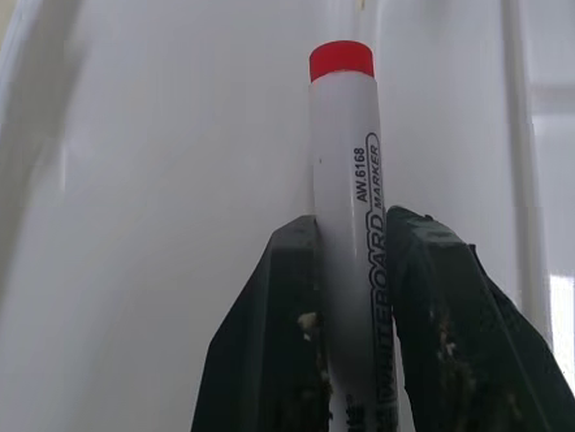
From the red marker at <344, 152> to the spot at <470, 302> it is 38 millimetres.
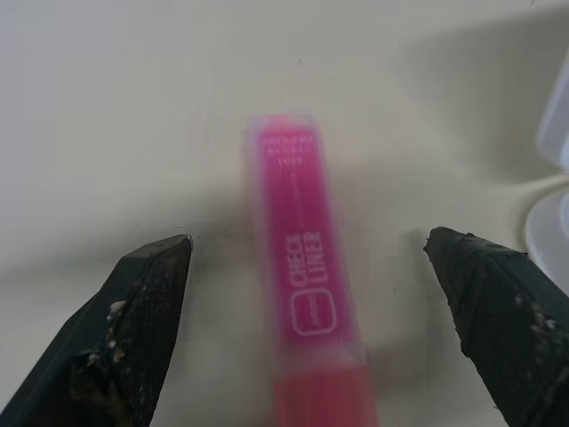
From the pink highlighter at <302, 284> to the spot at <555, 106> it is 88 millimetres.
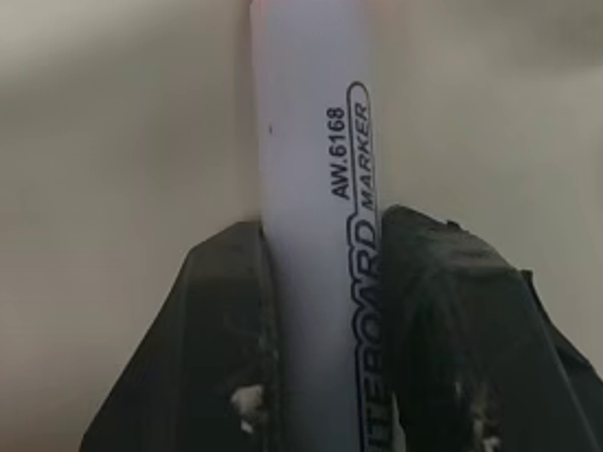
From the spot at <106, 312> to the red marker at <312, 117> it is 34 millimetres.
